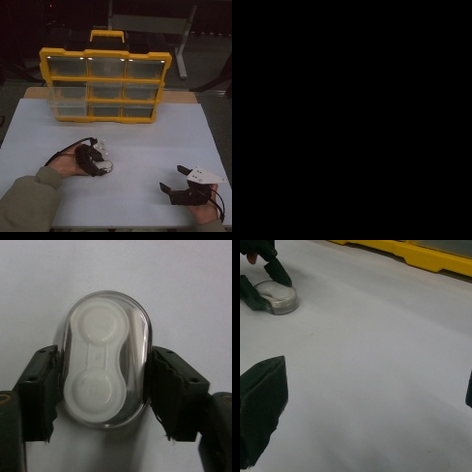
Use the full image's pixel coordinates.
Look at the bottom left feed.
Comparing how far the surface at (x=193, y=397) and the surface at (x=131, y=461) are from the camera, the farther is the surface at (x=131, y=461).
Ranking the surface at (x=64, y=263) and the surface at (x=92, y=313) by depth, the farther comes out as the surface at (x=64, y=263).
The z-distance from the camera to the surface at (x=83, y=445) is 10.1 cm.
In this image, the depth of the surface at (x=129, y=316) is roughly 10.0 cm.
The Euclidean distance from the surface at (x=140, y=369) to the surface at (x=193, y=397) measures 2.5 cm.
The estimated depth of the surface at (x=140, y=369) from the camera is 9.1 cm.
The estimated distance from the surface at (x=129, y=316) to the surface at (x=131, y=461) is 7.1 cm.
